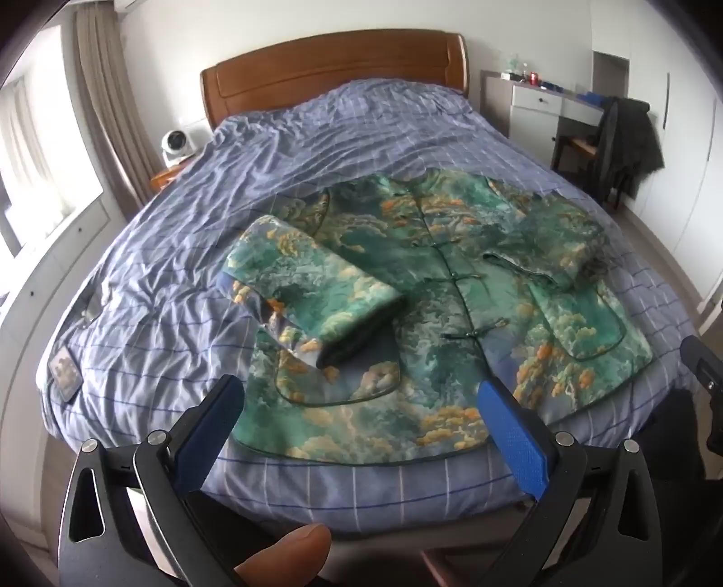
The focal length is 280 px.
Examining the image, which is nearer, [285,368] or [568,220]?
[285,368]

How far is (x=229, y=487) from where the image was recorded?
228mm

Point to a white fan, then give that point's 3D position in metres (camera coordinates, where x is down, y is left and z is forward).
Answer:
(176,145), at (-1.124, 1.321, 1.469)

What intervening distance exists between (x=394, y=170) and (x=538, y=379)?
60.3cm

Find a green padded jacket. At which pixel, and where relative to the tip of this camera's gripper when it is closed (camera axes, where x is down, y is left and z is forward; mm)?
(433, 316), offset (-16, -85, 181)

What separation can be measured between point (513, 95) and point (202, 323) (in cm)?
183.0

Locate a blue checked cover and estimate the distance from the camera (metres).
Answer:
(289, 148), 0.943 metres

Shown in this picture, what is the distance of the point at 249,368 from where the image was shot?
314mm

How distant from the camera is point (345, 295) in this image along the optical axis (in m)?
0.313

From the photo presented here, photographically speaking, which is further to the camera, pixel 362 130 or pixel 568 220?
pixel 362 130

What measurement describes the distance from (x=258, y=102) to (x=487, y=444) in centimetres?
197.8

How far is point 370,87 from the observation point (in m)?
1.180

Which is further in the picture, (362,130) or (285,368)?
(362,130)

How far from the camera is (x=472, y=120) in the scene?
3.437 ft

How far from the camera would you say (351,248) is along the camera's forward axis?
421 mm

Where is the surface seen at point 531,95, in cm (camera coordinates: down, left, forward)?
(-121.9, -102.5, 107.5)

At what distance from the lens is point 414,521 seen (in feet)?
0.707

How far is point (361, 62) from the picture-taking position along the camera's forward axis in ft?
4.109

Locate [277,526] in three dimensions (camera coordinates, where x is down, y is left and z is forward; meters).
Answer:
(0.250, 0.090, 0.223)

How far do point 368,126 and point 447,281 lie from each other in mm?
1040
